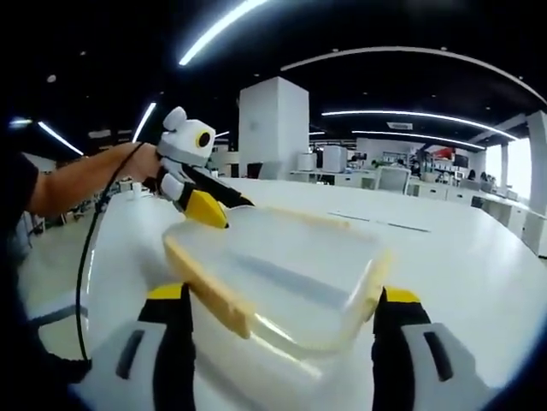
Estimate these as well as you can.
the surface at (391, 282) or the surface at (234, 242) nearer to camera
the surface at (234, 242)
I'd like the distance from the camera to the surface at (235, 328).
approx. 0.078 meters
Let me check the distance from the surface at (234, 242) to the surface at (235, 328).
approx. 0.075 meters
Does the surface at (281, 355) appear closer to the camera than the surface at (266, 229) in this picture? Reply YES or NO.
YES
